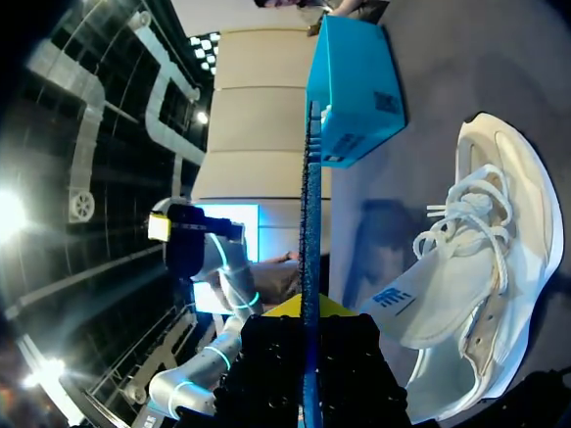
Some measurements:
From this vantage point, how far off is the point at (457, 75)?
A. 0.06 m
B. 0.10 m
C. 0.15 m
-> C
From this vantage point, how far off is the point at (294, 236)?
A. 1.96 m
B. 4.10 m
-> A
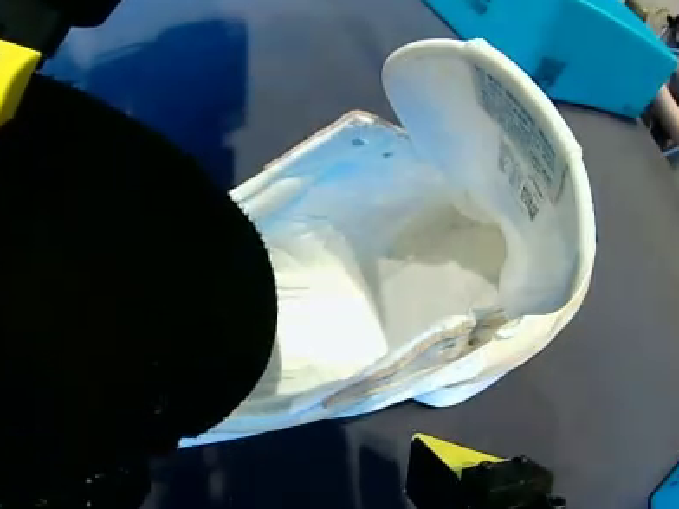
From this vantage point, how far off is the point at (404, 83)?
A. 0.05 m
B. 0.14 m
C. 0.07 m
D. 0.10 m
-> D
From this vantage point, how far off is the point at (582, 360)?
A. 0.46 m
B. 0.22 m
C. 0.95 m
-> B
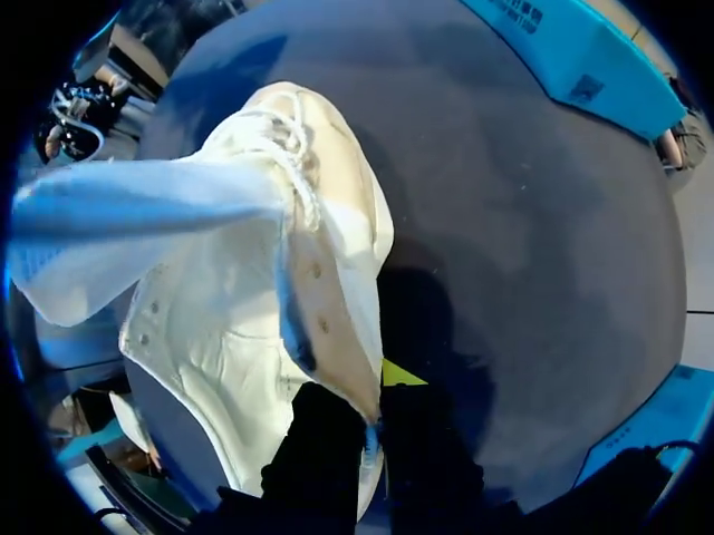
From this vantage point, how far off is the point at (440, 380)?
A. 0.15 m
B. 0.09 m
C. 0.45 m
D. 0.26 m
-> A
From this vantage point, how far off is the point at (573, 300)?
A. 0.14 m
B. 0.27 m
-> A
